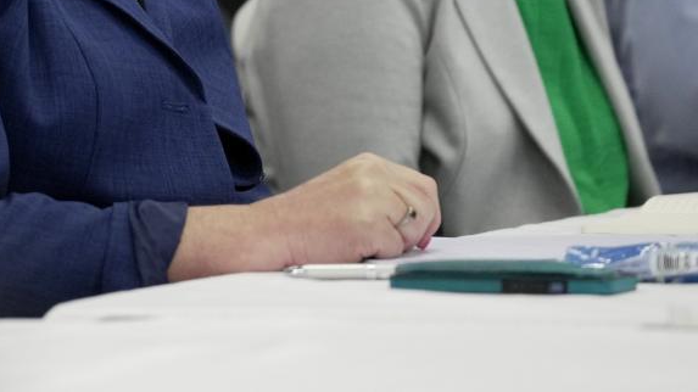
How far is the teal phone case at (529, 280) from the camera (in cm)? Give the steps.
Opposite edges: (391, 275), (636, 278)
True size ~ 14.9 cm
Size in pixels = sqrt((636 - 391)**2 + (278 - 275)**2) = 245 px
Focal length ~ 6340 px
Distance from the camera = focal length * true size / size in pixels = 6340 * 14.9 / 245 = 385.6 cm
